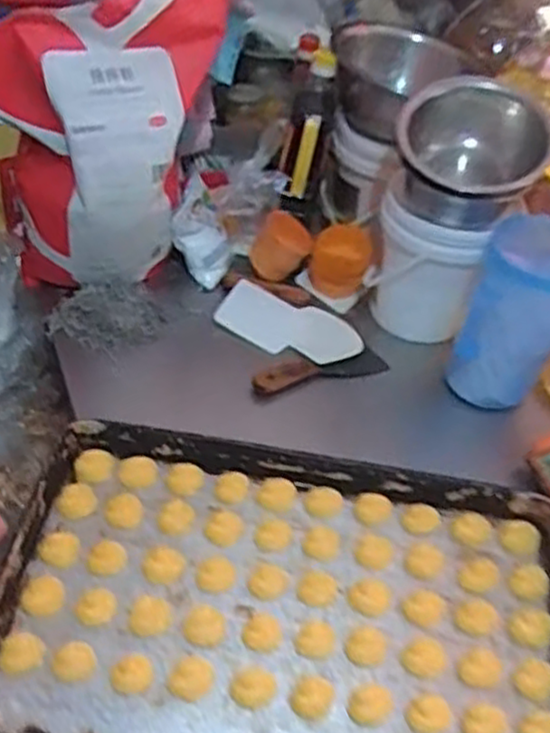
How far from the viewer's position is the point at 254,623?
699mm

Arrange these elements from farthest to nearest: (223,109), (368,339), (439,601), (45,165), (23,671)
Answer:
(223,109) > (368,339) > (45,165) > (439,601) > (23,671)

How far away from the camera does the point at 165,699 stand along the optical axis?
2.089 ft

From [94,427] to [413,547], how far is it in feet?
1.30

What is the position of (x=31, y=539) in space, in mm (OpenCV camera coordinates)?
(-266, 190, 747)

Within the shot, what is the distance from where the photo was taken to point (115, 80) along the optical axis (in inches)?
35.18

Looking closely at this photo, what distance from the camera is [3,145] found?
1.11 m

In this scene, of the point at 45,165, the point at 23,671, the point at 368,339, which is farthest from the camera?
the point at 368,339

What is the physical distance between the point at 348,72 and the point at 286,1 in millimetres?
239

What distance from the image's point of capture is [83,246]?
1.01 m

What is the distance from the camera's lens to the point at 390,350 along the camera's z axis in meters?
1.10

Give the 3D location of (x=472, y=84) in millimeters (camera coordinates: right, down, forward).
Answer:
(224, -307, 975)

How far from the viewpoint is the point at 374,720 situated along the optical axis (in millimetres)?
644

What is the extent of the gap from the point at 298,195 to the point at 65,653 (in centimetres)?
73.4

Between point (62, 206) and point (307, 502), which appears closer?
point (307, 502)

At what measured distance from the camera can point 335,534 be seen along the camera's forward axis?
2.634 feet

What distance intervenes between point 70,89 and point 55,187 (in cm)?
14.9

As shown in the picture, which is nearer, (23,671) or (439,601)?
(23,671)

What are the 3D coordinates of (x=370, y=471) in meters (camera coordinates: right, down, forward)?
(0.111, 0.131, 0.857)

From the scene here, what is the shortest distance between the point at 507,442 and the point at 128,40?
713 mm

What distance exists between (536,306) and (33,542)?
620 millimetres

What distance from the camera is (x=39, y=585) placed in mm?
703

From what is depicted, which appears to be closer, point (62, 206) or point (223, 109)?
point (62, 206)
